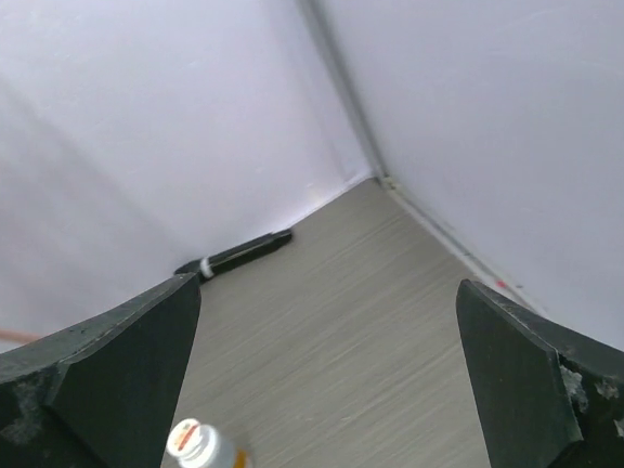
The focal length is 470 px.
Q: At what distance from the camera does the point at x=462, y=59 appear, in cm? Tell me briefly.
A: The camera is separated from the point at x=462, y=59 by 42.3 centimeters.
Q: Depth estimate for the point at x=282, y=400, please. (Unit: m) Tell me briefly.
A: The z-distance from the camera to the point at x=282, y=400 is 0.610 meters.
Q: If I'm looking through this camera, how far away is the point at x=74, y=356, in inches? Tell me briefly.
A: The distance between the lens and the point at x=74, y=356 is 3.4 inches.
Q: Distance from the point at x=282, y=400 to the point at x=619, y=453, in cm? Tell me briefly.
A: The point at x=619, y=453 and the point at x=282, y=400 are 58.3 centimeters apart.
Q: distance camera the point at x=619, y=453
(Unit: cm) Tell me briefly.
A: The point at x=619, y=453 lies at roughly 6.4 centimeters from the camera.
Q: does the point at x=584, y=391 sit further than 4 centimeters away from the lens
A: yes
